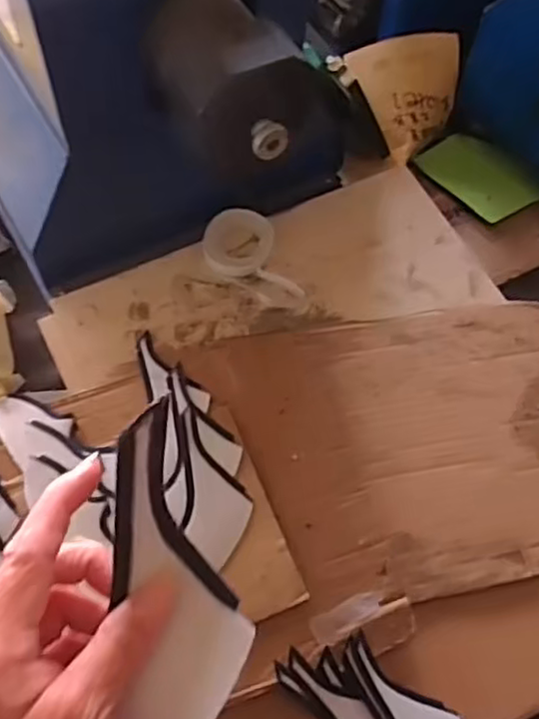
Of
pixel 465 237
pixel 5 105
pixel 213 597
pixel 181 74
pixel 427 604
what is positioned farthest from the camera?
pixel 465 237

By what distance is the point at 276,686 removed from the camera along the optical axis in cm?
54.1

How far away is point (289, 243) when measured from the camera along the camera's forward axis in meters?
0.77

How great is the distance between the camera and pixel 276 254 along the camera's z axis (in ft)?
2.51

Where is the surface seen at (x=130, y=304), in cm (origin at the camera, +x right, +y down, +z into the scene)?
(-15.1, -6.0, 72.7)

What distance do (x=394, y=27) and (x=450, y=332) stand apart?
427 mm

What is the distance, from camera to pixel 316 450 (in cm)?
63.6

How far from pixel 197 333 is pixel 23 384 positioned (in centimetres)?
18.7

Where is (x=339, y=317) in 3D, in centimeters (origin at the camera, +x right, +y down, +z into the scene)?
(7.6, -4.6, 73.3)

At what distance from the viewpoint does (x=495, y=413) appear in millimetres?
678

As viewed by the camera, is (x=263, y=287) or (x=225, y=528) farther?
(x=263, y=287)

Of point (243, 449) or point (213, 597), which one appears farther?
point (243, 449)

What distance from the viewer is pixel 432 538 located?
613 mm

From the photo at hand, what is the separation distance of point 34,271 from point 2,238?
8.4cm

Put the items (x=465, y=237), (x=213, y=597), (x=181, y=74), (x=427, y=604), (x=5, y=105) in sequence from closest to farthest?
1. (x=213, y=597)
2. (x=181, y=74)
3. (x=427, y=604)
4. (x=5, y=105)
5. (x=465, y=237)

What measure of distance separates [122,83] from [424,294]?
0.38 meters

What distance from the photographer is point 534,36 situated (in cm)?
75.4

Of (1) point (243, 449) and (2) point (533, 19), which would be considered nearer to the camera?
(1) point (243, 449)

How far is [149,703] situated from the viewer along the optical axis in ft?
0.80

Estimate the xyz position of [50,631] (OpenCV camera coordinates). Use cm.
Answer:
(-8.5, 10.5, 25.4)

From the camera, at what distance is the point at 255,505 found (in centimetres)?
59.6

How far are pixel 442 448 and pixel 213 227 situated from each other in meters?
0.35

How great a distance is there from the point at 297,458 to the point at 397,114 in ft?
1.64
